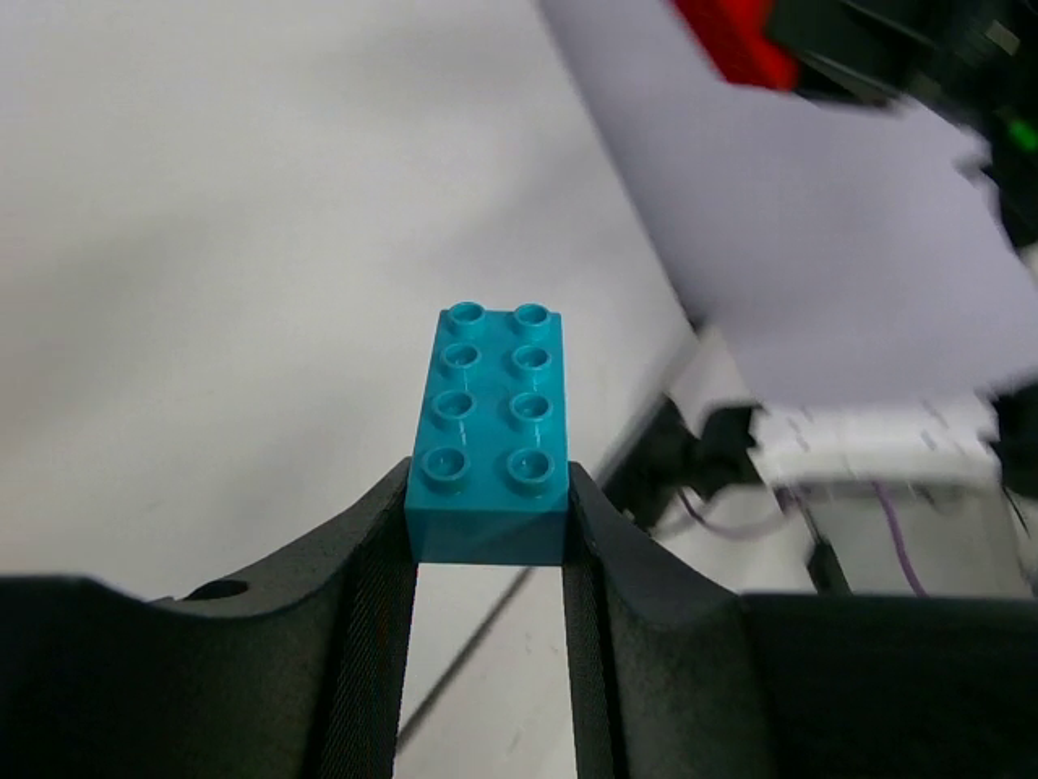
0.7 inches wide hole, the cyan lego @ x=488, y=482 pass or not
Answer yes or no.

no

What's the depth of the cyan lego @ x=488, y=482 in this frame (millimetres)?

119

